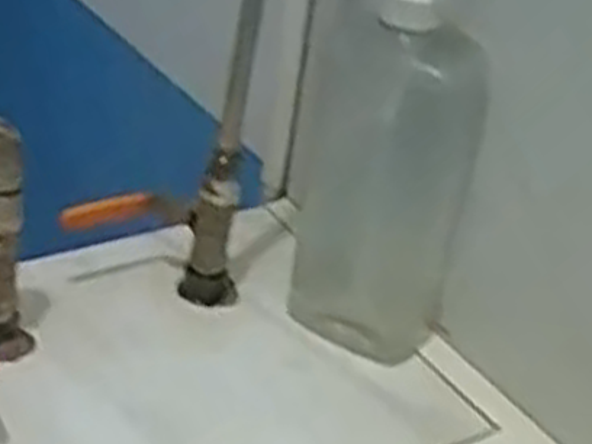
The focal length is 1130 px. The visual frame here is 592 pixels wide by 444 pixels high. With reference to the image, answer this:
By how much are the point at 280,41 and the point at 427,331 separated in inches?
10.70

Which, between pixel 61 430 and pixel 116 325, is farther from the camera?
pixel 116 325

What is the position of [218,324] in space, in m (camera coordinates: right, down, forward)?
(-0.051, 0.067, 0.748)

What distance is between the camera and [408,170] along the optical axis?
71.9 cm

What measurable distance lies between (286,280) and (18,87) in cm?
88.4

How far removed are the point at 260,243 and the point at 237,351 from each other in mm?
136

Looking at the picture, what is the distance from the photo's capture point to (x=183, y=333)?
73.4cm

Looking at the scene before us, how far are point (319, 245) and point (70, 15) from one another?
0.771 metres

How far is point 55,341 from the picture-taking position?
0.708m

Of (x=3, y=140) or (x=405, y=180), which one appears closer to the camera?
(x=3, y=140)

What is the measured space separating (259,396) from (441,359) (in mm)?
132

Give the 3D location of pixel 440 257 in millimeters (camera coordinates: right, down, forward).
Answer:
(89, 22, 733)

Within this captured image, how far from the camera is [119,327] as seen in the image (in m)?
0.726

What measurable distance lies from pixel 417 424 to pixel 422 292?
90 mm

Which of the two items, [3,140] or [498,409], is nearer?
[3,140]

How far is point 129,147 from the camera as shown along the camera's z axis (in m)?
1.499

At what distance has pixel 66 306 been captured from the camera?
73.4cm

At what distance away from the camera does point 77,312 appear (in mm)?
735

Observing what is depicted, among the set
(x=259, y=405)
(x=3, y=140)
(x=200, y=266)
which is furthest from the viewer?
(x=200, y=266)

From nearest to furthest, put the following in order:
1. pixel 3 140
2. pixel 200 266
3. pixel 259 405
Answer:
pixel 3 140 → pixel 259 405 → pixel 200 266

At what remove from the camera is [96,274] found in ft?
2.517

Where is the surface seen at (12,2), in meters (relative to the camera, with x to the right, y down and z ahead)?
(-0.375, -0.292, 1.467)

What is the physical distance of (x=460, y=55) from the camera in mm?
665
